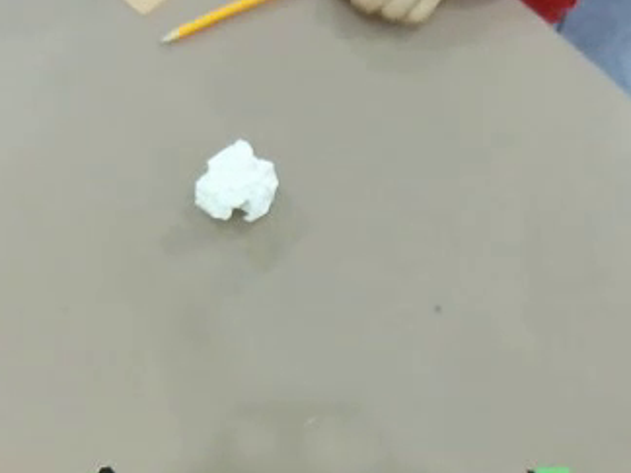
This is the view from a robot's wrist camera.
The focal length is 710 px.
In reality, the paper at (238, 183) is five centimetres wide.
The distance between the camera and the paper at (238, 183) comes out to forty-six centimetres.
